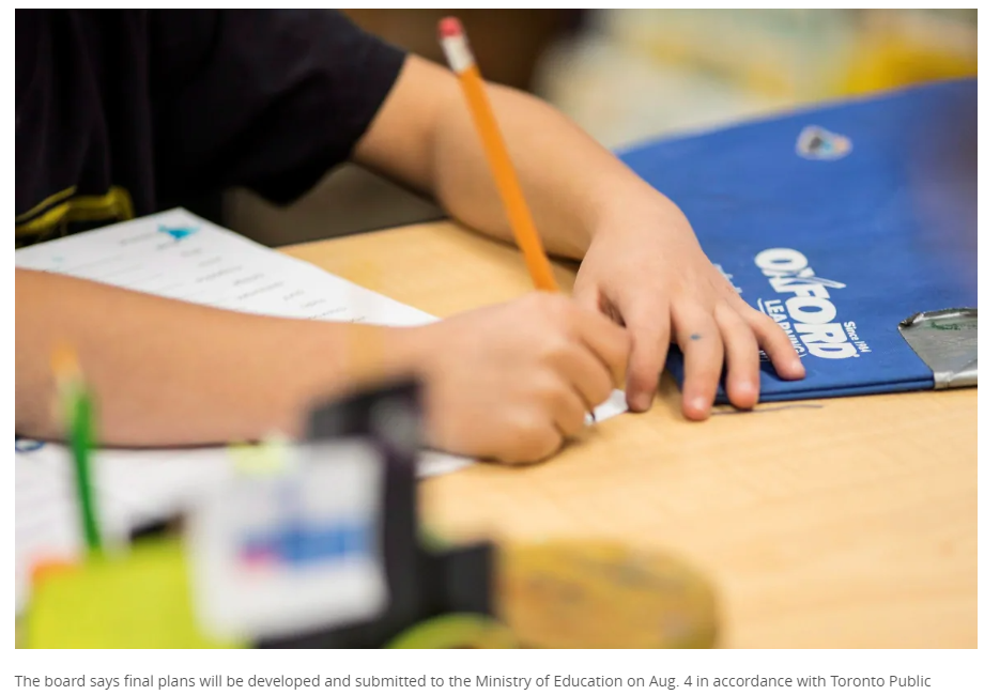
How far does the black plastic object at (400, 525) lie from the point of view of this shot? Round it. Approx. 20 in
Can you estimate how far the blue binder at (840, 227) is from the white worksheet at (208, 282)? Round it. Approx. 12 in
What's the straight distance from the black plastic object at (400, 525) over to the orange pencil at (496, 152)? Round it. Approx. 8 in
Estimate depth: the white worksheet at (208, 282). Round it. Approx. 30 in
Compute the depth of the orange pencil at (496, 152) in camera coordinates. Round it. Approx. 26 in
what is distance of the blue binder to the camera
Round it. Approx. 32 in
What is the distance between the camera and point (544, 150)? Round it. Approx. 33 in
